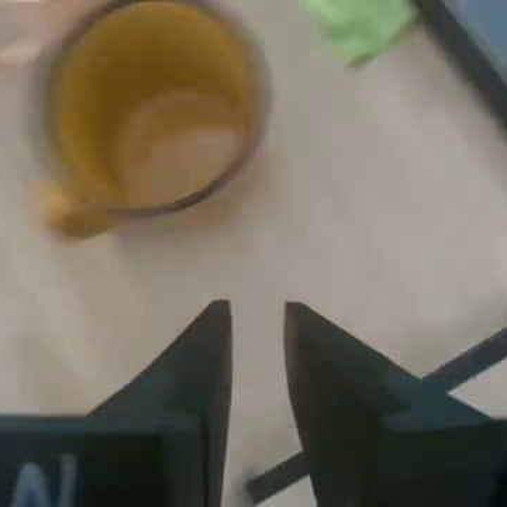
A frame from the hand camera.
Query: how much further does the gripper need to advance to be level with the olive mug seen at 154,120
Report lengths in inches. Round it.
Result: 8in.
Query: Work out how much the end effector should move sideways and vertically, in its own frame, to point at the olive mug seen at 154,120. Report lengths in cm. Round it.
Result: Left 5cm and up 3cm.
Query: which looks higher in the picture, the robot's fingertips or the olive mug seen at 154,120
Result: The olive mug seen at 154,120.
